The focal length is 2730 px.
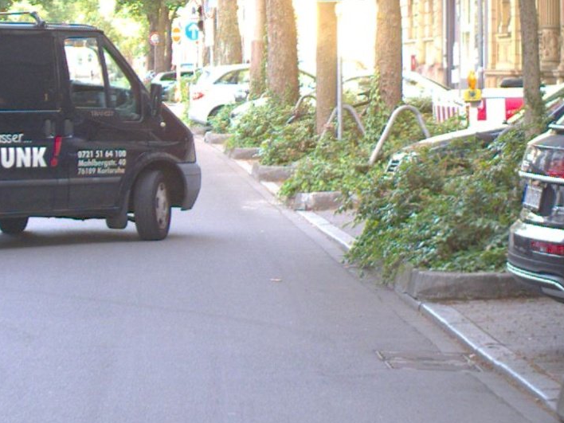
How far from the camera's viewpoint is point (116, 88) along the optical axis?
80.4ft

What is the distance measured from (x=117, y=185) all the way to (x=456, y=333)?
24.9 ft

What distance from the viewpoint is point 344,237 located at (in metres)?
25.2

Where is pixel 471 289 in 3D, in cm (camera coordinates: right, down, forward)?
(123, 50, 1791)

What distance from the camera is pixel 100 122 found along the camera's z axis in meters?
23.7

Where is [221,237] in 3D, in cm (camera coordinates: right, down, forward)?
(-56, 24, 2495)

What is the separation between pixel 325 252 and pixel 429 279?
438 cm

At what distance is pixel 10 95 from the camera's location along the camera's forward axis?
74.8 ft

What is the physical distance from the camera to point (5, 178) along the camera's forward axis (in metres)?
22.8

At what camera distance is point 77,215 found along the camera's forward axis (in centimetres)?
2358

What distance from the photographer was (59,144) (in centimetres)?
2353

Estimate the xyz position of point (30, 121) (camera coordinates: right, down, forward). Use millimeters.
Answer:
(-2112, -748, 22868)

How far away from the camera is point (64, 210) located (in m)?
23.6

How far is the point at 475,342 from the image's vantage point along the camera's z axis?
53.3 ft
